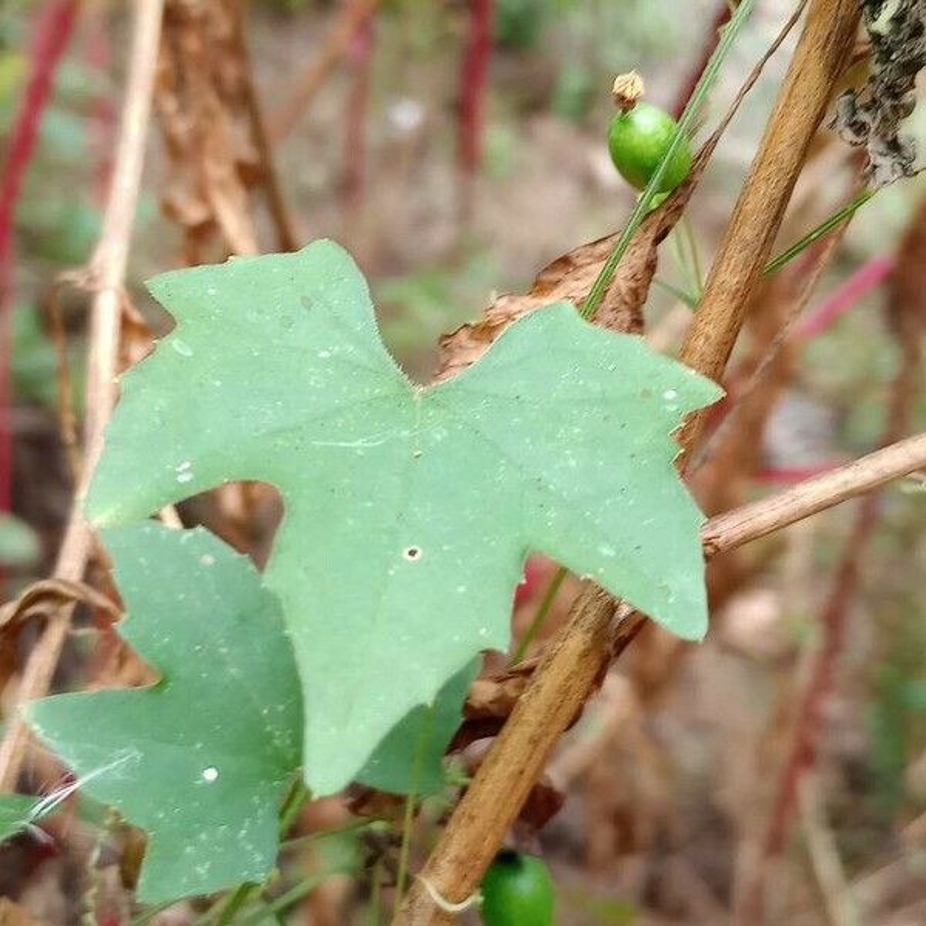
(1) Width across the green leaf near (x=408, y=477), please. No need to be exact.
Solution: 52 mm
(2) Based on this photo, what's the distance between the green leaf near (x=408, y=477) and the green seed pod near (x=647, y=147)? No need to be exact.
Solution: 46 mm
